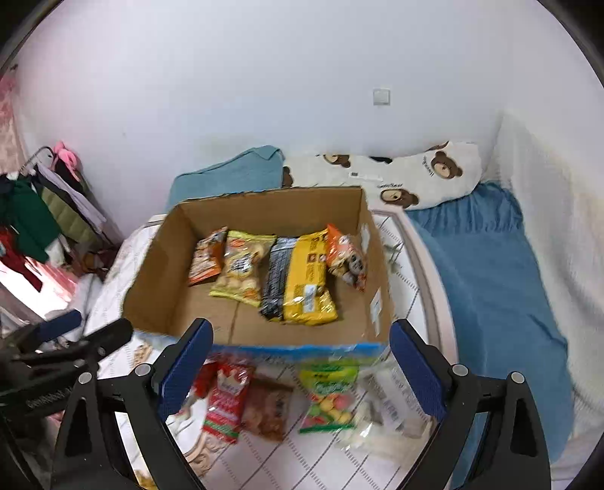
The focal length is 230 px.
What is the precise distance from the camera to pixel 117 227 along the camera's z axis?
1.597 metres

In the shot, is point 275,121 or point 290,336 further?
point 275,121

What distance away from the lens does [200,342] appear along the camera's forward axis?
3.61 inches

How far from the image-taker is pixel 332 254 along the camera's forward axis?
323mm

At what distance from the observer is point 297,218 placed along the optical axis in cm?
39.1

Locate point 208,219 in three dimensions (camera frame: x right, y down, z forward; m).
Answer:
(-0.167, -0.066, 0.401)

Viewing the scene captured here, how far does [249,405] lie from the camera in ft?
0.870

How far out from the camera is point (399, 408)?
23.8 centimetres

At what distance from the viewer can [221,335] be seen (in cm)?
32.0

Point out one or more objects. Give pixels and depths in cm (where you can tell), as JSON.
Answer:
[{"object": "brown packet", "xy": [268, 410], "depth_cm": 25.8}, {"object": "red packet", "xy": [226, 399], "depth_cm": 27.3}, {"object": "green candy packet", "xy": [328, 399], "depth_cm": 25.9}, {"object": "white wall", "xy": [264, 75], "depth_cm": 79.9}, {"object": "clear bag", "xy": [381, 410]}, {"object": "bed", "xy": [502, 287]}]

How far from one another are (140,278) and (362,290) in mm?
333

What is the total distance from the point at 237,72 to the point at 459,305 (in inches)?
45.08

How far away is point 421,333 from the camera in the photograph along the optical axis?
0.287 meters

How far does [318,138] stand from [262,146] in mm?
283

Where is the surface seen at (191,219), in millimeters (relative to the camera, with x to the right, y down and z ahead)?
(-204, -66, 404)

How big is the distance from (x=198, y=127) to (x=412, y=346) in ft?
4.217

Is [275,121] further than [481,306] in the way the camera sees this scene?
Yes

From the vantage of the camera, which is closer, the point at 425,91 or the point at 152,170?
the point at 425,91
